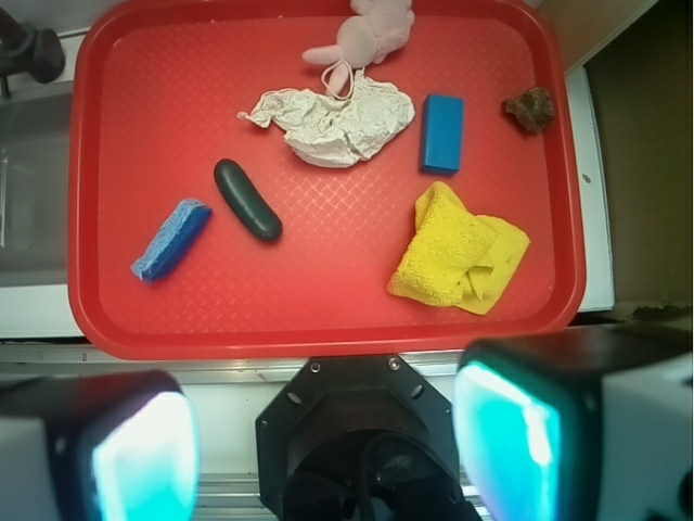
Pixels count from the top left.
Quick one: depth of the pickle, in mm? -> The camera is 273 millimetres from the pickle.
What depth would a depth sensor at the camera report for the surface at x=328, y=77, in mm? -> The depth is 299 millimetres.
For this image, is the tray at pixel x=325, y=315 less than 540 millimetres away from the camera? -> yes
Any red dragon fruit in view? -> no
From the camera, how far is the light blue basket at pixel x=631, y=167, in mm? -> I don't see a light blue basket.
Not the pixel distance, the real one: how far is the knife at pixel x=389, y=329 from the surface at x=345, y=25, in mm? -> I don't see any knife in this image.
Find the depth of the surface at x=264, y=106. (Unit: mm) -> That's 291 millimetres.
